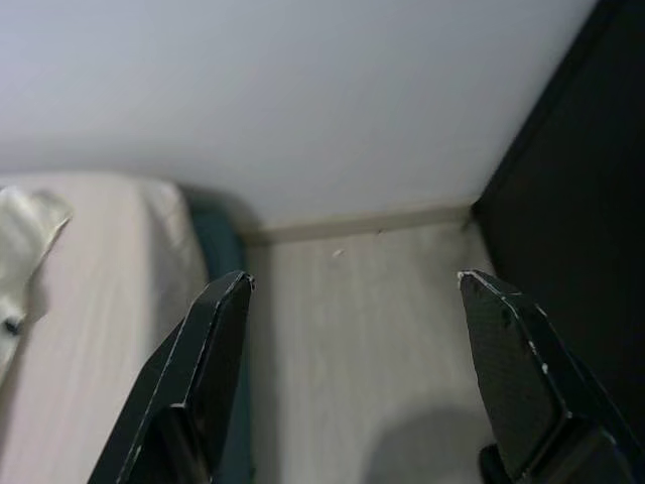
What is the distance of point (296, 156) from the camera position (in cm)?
62.8

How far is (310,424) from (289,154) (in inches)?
18.82

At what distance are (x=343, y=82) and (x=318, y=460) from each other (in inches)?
24.27

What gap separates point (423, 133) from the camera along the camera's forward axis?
61.7 centimetres

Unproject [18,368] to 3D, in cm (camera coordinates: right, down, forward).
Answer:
(-30.0, 12.5, 40.5)

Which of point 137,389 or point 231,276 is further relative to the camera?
point 231,276

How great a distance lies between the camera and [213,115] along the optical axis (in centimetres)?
52.4

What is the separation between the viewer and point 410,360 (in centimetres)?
78.9

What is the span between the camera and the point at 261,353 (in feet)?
2.656

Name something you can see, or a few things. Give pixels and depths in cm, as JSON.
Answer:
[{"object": "floor", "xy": [354, 333], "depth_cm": 81.6}]

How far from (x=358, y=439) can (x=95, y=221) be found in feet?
1.830

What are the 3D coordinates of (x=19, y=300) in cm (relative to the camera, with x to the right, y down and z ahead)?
(-31.3, 6.1, 42.3)

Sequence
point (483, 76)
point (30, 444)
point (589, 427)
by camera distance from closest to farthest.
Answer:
point (589, 427) < point (30, 444) < point (483, 76)

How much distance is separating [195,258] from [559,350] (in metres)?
0.535

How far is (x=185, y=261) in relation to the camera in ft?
1.737

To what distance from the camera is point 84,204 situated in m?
0.497

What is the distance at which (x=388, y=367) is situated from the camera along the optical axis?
0.786 meters

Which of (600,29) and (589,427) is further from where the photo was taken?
(600,29)
